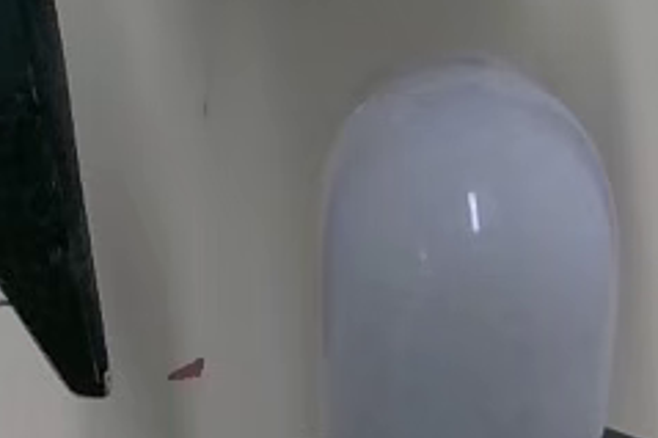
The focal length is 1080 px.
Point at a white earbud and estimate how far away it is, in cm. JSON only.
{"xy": [469, 268], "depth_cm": 7.2}
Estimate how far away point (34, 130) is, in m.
0.086
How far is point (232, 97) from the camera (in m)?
0.192
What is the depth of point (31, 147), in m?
0.086
